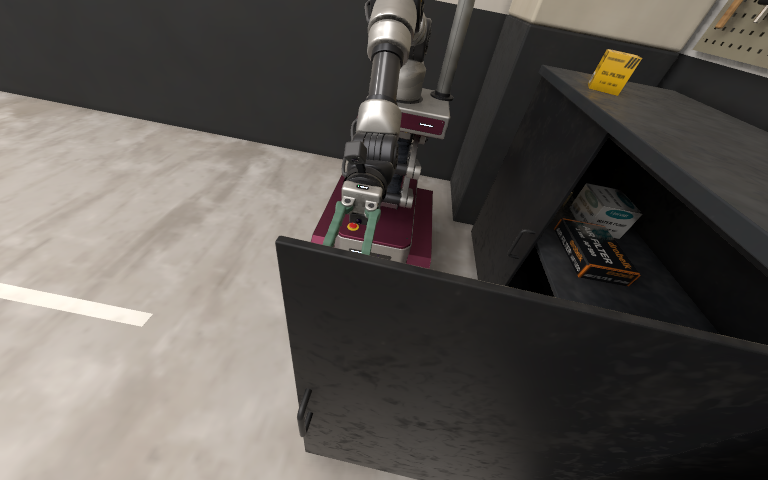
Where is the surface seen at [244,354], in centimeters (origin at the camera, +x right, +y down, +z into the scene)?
(-49.5, 40.7, 103.2)

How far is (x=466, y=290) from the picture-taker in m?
0.278

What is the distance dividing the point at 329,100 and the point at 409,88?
1109 millimetres

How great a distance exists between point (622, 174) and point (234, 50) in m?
2.225

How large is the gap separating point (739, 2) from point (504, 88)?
2.289 feet

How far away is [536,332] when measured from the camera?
302 mm

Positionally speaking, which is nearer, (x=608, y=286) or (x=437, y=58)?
(x=608, y=286)

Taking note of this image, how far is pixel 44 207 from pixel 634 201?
2680mm

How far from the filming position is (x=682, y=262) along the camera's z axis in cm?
96.0

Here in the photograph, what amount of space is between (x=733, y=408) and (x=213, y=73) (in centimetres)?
252.6

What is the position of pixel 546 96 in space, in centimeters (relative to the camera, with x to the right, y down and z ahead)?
(60.5, -53.4, 108.2)

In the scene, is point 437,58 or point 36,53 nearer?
point 437,58

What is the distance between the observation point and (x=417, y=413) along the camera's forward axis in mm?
500

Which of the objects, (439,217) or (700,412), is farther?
(439,217)

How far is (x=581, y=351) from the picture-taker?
310 millimetres

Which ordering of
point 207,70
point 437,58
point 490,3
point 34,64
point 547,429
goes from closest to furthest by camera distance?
1. point 547,429
2. point 490,3
3. point 437,58
4. point 207,70
5. point 34,64

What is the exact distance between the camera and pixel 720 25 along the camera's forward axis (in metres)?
0.953

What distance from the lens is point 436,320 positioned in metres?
0.317

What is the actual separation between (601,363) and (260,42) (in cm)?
217.8

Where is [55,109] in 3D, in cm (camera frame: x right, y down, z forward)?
(-238.1, -94.6, 210.7)

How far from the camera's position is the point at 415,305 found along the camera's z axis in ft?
1.005

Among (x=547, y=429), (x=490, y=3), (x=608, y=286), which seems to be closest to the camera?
(x=547, y=429)

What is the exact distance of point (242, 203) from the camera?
1.639m
